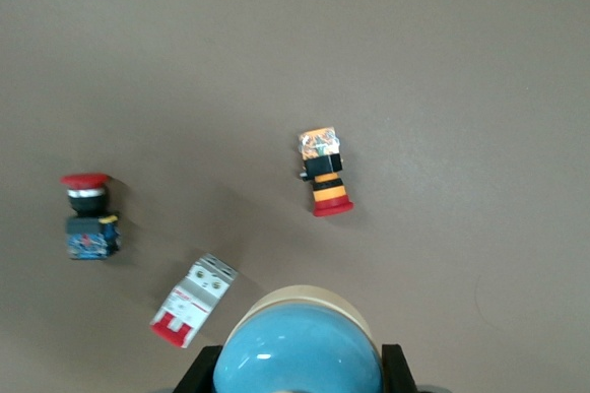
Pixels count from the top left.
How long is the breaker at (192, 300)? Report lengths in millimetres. 84 mm
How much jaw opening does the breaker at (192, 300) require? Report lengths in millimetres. 37 mm
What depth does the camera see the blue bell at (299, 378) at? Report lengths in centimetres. 11.6 cm
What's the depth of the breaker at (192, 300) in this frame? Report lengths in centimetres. 32.8 cm
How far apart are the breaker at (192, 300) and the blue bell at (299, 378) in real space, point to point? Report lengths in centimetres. 23.8 cm
